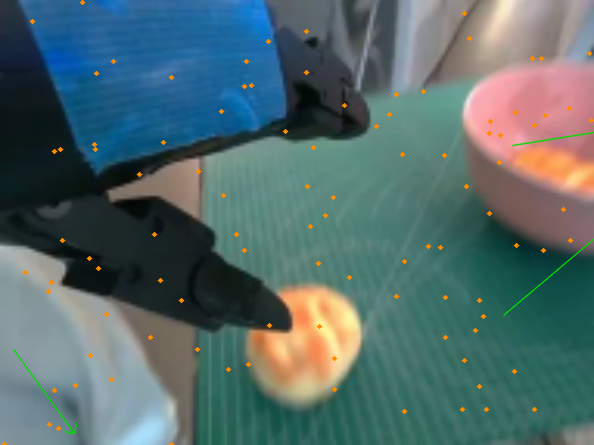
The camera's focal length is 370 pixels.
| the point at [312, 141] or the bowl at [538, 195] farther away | point at [312, 141] |
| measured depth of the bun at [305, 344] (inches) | 8.3 |
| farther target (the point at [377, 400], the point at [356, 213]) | point at [356, 213] |
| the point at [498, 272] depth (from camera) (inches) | 11.5 |
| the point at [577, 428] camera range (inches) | 8.4 |
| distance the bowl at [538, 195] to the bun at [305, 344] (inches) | 6.9 |
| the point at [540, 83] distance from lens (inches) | 13.1 |
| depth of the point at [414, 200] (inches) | 14.1 |
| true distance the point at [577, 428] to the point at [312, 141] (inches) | 13.8 |
